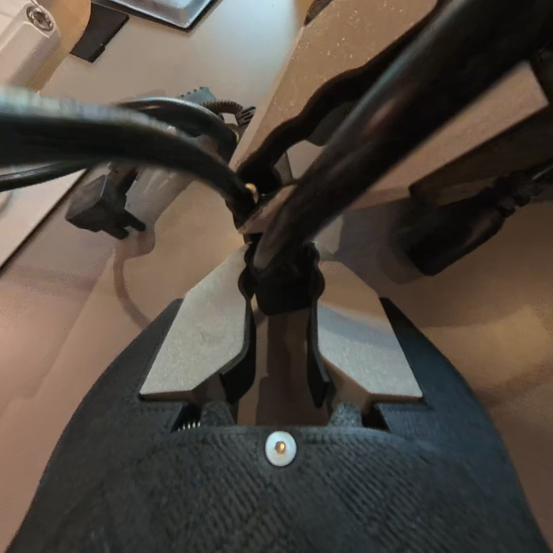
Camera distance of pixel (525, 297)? 15.2 centimeters.
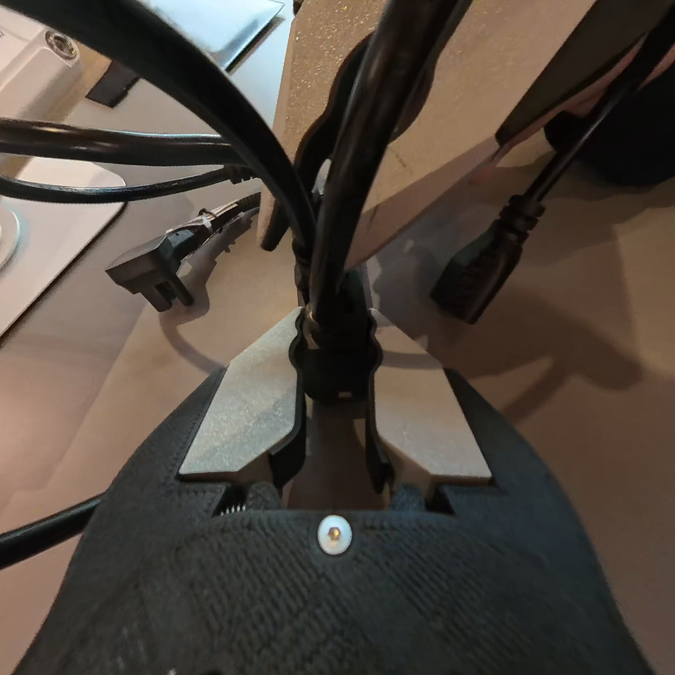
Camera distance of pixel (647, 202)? 18.9 centimeters.
